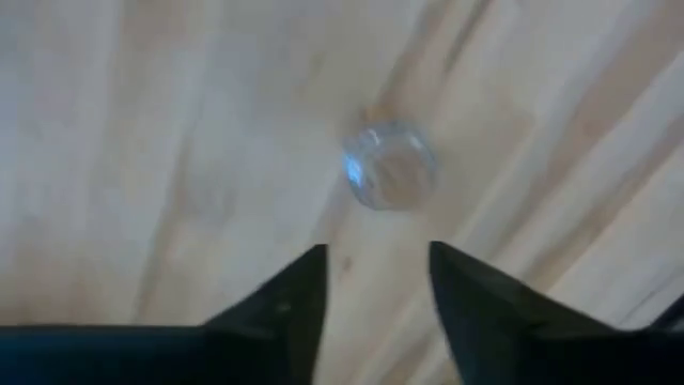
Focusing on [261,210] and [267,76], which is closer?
[267,76]

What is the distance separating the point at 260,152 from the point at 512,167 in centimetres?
14.8

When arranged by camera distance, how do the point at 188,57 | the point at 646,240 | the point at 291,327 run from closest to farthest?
the point at 291,327
the point at 188,57
the point at 646,240

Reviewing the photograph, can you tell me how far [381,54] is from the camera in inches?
6.87

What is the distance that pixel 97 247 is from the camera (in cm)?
21.6

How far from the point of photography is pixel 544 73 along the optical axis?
0.182 meters

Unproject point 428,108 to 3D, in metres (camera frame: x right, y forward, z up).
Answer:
(0.045, 0.188, 0.047)

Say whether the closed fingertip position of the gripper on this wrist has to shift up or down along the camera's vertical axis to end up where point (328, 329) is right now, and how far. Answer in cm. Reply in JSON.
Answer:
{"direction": "down", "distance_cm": 8.1}

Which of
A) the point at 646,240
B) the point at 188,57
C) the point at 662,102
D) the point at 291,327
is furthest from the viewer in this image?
the point at 646,240

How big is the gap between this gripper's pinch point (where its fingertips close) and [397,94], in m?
0.105

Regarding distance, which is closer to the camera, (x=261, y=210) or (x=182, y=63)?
(x=182, y=63)

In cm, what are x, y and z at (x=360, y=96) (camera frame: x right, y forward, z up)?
(0.9, 18.3, 5.2)

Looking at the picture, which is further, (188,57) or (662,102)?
(662,102)

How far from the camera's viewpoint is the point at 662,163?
0.685 feet

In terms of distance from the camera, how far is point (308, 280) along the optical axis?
0.076 m

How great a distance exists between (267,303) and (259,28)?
0.145 m

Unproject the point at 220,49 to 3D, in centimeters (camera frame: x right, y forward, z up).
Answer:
(-6.1, 17.0, 7.2)

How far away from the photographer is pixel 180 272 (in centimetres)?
22.7

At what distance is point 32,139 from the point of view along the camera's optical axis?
185mm

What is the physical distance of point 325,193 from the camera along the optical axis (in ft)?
0.679

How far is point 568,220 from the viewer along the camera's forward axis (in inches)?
8.82

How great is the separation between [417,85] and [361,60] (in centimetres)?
3.2

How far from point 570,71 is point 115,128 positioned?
0.245 meters

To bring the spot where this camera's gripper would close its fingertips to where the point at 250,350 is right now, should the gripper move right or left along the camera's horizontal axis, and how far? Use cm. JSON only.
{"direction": "left", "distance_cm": 2.2}

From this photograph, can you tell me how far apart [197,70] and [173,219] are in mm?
91

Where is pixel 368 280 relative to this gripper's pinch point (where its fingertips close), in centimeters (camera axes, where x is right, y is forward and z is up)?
(0.6, 12.8, -3.9)

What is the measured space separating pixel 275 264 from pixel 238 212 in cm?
4.4
